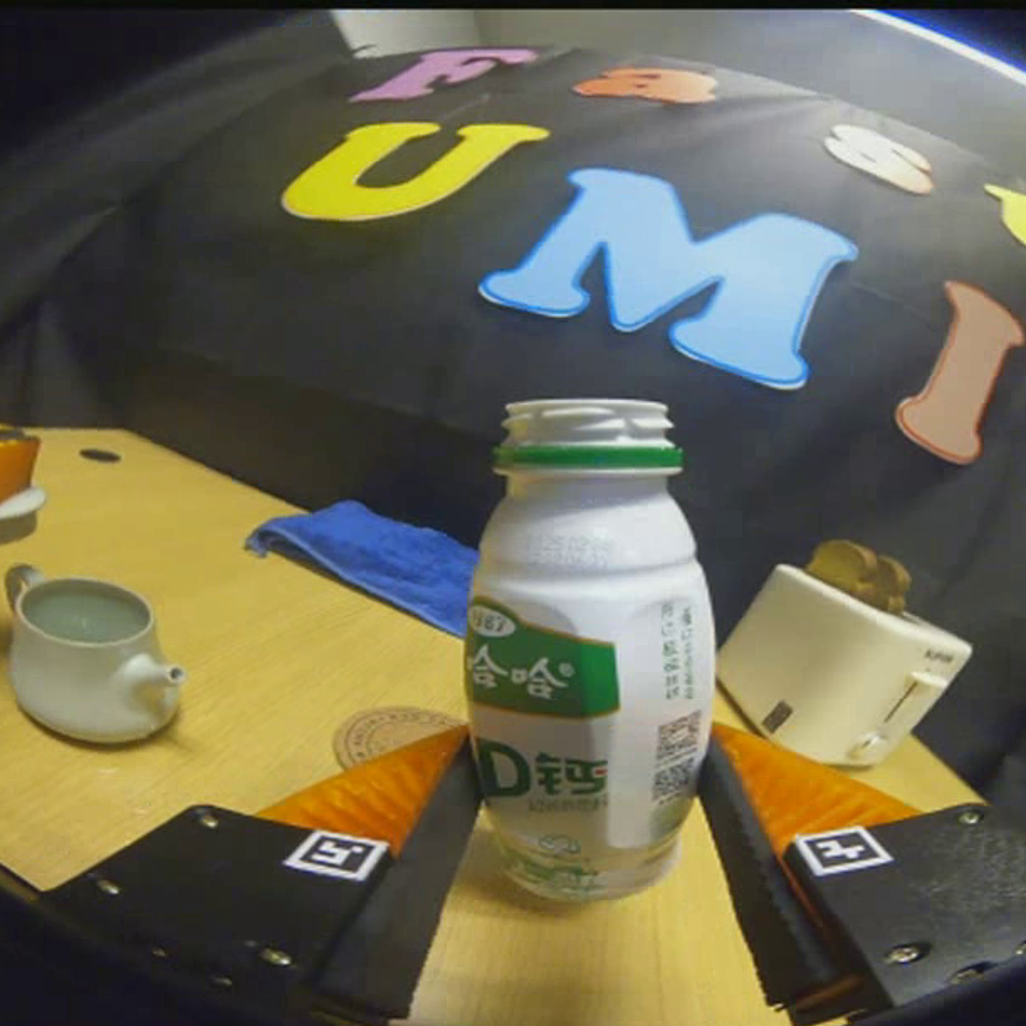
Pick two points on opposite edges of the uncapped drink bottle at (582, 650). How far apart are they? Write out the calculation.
Actual size ≈ 5.4 cm
Edges: (465, 650), (716, 650)
Apparent size = 716 - 465 = 251 px
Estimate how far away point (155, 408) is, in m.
0.606
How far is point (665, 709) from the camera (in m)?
0.112
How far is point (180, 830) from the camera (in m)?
0.068
